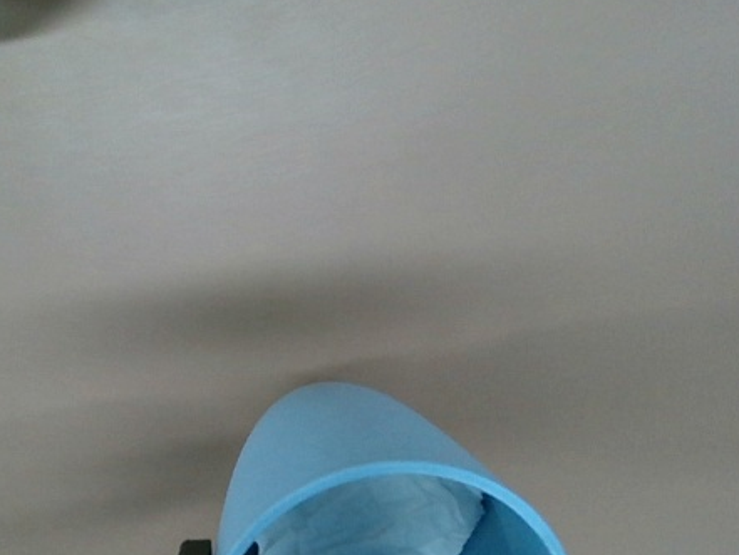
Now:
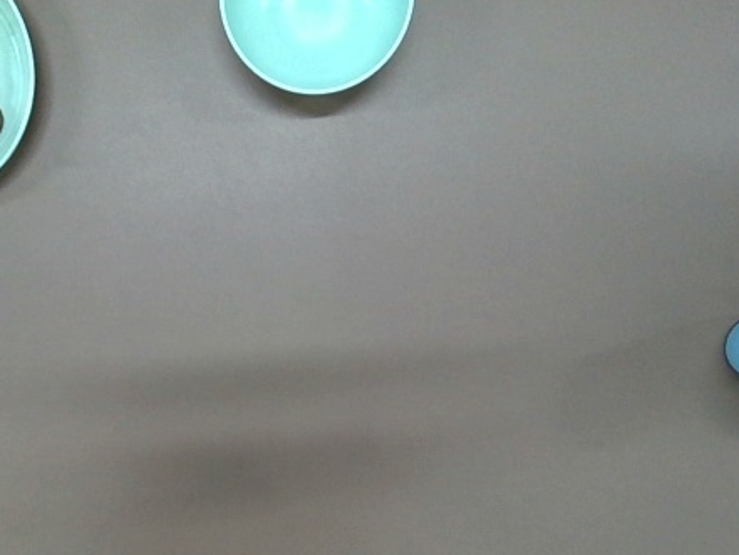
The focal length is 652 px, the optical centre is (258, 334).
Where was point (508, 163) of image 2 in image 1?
[371, 98]
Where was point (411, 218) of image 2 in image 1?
[205, 218]
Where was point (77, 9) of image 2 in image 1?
out of view
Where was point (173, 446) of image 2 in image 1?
out of view
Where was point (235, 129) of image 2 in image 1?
out of view
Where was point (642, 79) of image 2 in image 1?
out of view
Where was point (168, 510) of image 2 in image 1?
out of view
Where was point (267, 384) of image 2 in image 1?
out of view
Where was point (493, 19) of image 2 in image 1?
out of view
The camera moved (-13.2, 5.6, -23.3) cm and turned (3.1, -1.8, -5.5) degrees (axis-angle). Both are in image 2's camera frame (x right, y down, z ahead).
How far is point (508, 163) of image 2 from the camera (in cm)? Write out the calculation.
In image 1: (371, 98)
Lens distortion: small
With the camera's turn undone = (371, 98) rotated by (-3.1, 1.8, 5.5) degrees = (410, 148)
Parallax in x = 410 - 508 = -98 px
Pixels from centre = 410 - 258 = 152 px
Depth = (focal length * move right - pixels from centre * move ahead) / parallax = (652 * (-13.2) - 152 * (-23.3)) / (-98) = (-8606.4 - (-3541.6)) / (-98) = -5064.8 / (-98) = 51.7 cm
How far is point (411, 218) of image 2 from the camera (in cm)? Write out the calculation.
In image 1: (205, 218)
Lens distortion: small
With the camera's turn undone = (205, 218) rotated by (-3.1, 1.8, 5.5) degrees = (235, 251)
Parallax in x = 235 - 411 = -176 px
Pixels from centre = 235 - 258 = -23 px
Depth = (focal length * move right - pixels from centre * move ahead) / parallax = (652 * (-13.2) - (-23) * (-23.3)) / (-176) = (-8606.4 - 535.9) / (-176) = -9142.3 / (-176) = 51.9 cm
